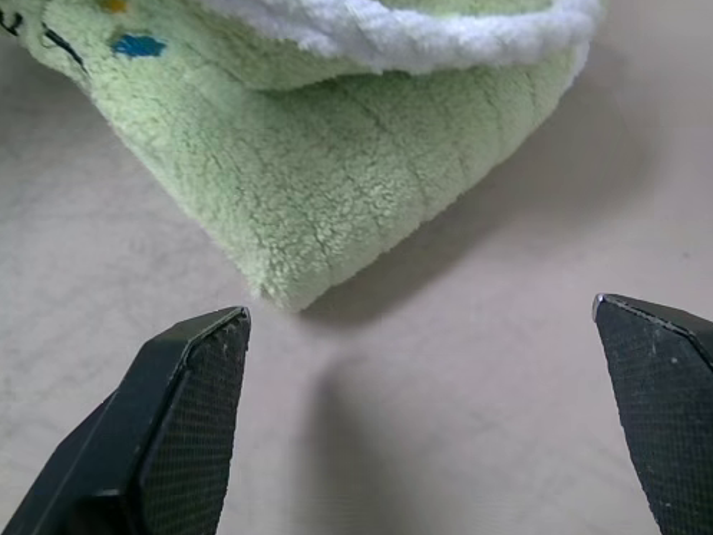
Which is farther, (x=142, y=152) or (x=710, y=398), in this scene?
(x=142, y=152)

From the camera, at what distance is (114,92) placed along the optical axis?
0.375 ft

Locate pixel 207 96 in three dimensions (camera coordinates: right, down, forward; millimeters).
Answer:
(-29, -33, 111)

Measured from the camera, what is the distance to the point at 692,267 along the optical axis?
12.9 cm

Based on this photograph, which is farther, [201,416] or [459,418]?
[459,418]

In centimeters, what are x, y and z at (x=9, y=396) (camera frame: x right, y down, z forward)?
(-6.7, 2.5, 11.0)

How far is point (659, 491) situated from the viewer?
0.08 metres

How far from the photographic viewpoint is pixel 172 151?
0.361ft

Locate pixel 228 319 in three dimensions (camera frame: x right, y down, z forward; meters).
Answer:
(-0.021, 0.009, 0.094)

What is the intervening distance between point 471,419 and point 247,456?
0.142 feet

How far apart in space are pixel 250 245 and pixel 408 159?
35 millimetres

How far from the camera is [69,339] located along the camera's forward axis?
11.5 centimetres

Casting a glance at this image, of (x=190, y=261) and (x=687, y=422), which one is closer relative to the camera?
(x=687, y=422)

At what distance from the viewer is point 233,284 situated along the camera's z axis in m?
0.12

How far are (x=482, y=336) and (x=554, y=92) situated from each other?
0.06 meters

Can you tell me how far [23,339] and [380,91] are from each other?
87 millimetres

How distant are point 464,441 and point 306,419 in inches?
1.21

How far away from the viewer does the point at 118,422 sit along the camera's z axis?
2.53 inches

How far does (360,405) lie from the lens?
0.363 feet

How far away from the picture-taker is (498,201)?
0.434 feet
